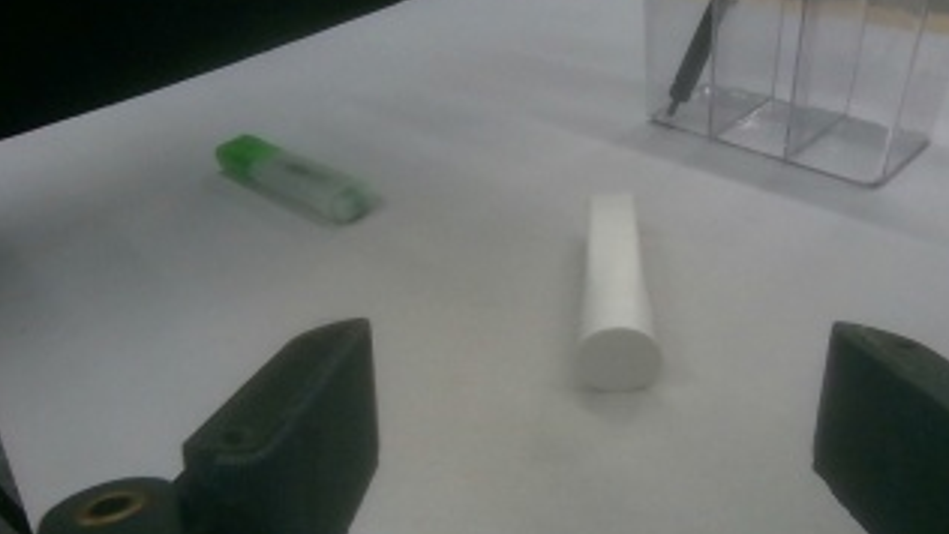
Query: To turn away from the green cap at [244, 151], should the wrist camera pan right or left?
Result: right
Query: If this photo is mirrored horizontally, which side of the white cylinder at [620, 352] will the green cap at [244, 151] be on, left or right?
Result: right
Query: Lowering the maximum range of a depth filter until one of the white cylinder at [620, 352] or the green cap at [244, 151] is dropped, which goes first?
Result: the green cap
Query: After mirroring the image left-to-right, which would appear higher, the green cap at [244, 151] or the white cylinder at [620, 352]?
Result: the green cap
